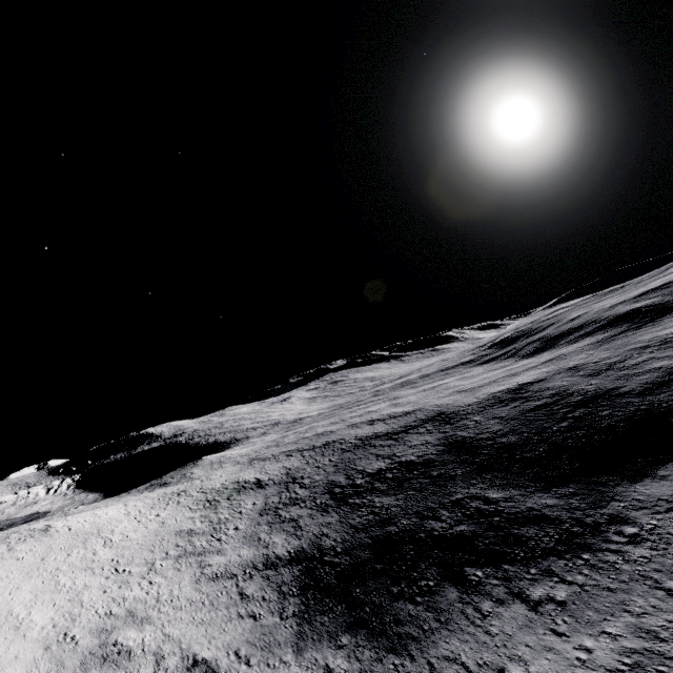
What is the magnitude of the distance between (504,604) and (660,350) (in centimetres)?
5377

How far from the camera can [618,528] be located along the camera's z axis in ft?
90.7

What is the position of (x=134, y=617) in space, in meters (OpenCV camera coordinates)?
(-21.86, 30.38, 36.34)

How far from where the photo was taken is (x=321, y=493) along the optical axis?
2275 inches

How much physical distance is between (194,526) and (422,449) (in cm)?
4135

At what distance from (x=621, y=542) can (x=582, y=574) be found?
442 centimetres

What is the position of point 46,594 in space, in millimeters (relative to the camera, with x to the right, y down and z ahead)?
(-34545, 30783, 40125)

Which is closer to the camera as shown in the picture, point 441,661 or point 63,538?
point 441,661

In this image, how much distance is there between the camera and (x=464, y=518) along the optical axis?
38.1 metres

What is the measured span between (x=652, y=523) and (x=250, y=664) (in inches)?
1402

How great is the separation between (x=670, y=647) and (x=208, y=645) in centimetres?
3567

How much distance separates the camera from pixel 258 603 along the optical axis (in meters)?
36.7

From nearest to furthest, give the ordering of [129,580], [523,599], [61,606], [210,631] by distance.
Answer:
[523,599], [210,631], [61,606], [129,580]

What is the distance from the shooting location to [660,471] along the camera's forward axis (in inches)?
1236

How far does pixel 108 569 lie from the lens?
45469 millimetres

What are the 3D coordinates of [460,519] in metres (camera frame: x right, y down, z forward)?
(14.02, 20.82, 38.19)

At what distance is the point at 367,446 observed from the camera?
73812 mm

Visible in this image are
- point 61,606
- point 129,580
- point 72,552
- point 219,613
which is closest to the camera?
point 219,613

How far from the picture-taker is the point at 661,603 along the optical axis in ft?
66.9

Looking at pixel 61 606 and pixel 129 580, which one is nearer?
pixel 61 606

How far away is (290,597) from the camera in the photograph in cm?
3650

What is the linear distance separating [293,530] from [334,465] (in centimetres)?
2097

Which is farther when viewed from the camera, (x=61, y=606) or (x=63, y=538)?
(x=63, y=538)
